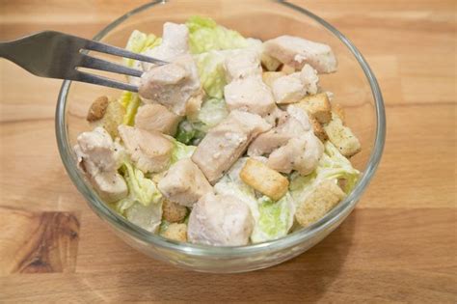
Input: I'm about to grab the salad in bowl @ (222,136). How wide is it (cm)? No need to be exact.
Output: about 14 centimetres
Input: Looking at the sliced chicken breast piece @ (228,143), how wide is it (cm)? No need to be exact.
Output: about 2 centimetres
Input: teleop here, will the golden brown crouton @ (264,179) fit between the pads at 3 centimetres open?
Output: yep
